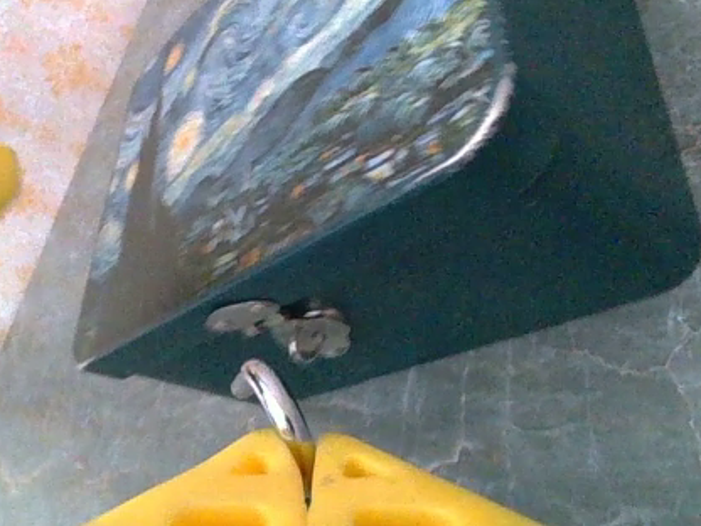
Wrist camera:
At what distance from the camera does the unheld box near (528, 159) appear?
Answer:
roughly 4.2 in
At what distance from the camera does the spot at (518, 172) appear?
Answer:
roughly 4.3 in
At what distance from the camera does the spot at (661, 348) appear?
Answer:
roughly 5.8 in
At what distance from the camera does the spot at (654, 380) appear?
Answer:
roughly 5.8 in
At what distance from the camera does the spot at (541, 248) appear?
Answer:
roughly 5.2 in
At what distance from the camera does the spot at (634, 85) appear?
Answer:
roughly 6.0 in
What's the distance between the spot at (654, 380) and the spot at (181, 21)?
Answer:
roughly 18.7 in
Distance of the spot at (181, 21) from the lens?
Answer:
roughly 20.3 in
